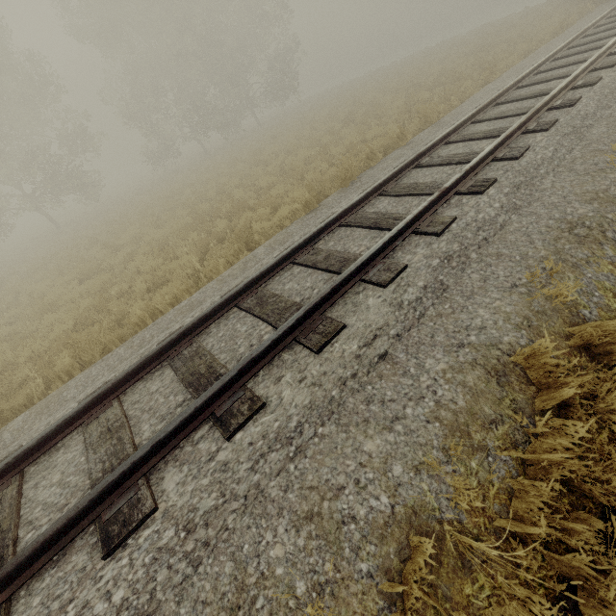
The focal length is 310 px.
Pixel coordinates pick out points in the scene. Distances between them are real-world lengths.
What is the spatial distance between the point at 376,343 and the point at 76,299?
998cm

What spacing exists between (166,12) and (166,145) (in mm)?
9474

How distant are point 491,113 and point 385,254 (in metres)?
6.14

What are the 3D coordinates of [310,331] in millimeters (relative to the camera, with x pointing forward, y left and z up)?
(3604, -28, -276)

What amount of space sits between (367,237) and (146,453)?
13.5ft

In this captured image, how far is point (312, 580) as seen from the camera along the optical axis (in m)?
2.02

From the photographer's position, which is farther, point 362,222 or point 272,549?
point 362,222

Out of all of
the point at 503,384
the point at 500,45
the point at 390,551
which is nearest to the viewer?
the point at 390,551

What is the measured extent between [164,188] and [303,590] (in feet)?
85.2

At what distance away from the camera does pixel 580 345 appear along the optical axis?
2.75m

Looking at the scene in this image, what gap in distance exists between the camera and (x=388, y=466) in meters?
2.38

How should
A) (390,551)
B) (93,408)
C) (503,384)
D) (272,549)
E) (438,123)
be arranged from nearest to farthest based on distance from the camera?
(390,551), (272,549), (503,384), (93,408), (438,123)

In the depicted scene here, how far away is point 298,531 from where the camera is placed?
2.24 metres

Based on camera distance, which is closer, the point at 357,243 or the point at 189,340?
the point at 189,340

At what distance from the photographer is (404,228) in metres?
4.50

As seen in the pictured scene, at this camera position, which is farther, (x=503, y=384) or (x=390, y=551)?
(x=503, y=384)

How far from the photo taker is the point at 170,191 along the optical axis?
20.1m

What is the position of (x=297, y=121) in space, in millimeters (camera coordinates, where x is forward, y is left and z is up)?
(23281, 764, 14078)

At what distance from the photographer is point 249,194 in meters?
11.7

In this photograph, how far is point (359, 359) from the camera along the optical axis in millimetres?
3188

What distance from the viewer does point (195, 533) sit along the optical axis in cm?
243

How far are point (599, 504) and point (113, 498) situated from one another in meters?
3.89
